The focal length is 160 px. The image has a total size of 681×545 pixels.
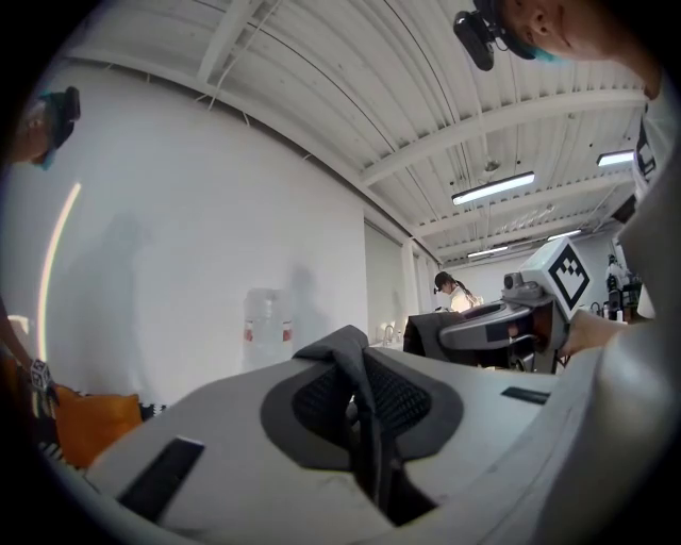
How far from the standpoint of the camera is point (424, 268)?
13.101 ft

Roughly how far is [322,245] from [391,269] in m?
1.634

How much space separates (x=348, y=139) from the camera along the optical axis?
1416 mm

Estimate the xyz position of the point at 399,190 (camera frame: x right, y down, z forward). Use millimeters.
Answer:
(742, -1150, 2174)

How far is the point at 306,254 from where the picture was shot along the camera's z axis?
1.284 m

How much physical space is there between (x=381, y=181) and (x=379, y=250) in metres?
1.045

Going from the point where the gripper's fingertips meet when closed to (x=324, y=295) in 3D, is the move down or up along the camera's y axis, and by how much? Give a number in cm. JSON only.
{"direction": "down", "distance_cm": 18.1}

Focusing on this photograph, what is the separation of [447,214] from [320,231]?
2.597 meters

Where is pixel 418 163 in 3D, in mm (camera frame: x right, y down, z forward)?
(853, -1286, 1677)

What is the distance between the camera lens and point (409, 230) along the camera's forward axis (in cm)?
303.5

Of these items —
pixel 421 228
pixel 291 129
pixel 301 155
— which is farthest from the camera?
pixel 421 228

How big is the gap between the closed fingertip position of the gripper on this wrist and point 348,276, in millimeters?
1518

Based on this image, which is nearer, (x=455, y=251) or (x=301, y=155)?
(x=301, y=155)

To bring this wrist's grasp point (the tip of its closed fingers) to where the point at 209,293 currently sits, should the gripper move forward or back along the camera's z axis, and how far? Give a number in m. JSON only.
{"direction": "forward", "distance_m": 0.607}

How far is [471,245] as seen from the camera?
3681 mm

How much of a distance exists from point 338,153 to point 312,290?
1517 mm

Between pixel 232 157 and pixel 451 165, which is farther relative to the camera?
pixel 451 165

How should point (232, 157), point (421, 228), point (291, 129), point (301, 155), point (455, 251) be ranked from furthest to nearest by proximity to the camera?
point (455, 251)
point (421, 228)
point (301, 155)
point (291, 129)
point (232, 157)

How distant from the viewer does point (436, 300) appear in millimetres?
4105

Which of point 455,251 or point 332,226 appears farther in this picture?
point 455,251

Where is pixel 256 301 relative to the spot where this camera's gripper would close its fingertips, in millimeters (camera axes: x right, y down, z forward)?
(-462, 114, 608)

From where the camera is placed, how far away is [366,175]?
1.782m

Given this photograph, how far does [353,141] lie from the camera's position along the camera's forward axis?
1433 mm

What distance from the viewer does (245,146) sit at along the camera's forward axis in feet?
3.189

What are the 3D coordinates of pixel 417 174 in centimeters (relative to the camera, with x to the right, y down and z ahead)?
(90.4, -124.2, 185.1)

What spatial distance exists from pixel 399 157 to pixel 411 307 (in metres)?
2.603

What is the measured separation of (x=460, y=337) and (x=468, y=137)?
73.51 inches
